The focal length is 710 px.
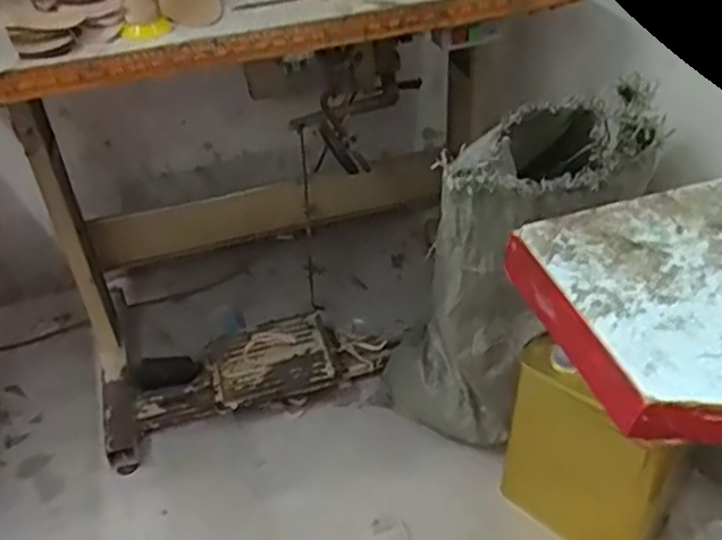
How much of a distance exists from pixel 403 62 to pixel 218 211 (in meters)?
0.495

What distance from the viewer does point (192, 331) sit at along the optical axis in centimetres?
152.1

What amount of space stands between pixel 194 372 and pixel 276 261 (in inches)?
12.78

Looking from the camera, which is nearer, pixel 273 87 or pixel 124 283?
pixel 273 87

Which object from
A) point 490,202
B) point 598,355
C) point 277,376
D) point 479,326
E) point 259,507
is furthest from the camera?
point 277,376

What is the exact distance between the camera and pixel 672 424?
405 millimetres

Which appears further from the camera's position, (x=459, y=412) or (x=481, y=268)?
(x=459, y=412)

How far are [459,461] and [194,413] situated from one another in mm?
485

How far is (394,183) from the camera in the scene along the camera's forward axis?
160.8 cm

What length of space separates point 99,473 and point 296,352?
0.411 m

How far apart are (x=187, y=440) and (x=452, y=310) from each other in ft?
1.937

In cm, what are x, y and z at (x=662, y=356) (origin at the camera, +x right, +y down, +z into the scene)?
(18.0, 5.2, 42.2)

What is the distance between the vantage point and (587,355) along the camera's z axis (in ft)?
1.457

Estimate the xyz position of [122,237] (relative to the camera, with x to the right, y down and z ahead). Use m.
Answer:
(-0.472, -0.064, 1.394)

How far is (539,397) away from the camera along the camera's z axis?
0.975m

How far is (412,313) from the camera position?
1550mm

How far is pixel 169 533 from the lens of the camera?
114.7 centimetres

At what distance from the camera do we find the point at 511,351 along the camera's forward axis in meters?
1.021

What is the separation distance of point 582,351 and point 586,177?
0.408 m

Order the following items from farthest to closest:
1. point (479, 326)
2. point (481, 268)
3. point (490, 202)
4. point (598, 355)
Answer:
point (479, 326), point (481, 268), point (490, 202), point (598, 355)

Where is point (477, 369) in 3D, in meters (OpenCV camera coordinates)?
(0.178, 0.152, 1.080)

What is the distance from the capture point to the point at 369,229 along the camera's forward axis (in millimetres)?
1637
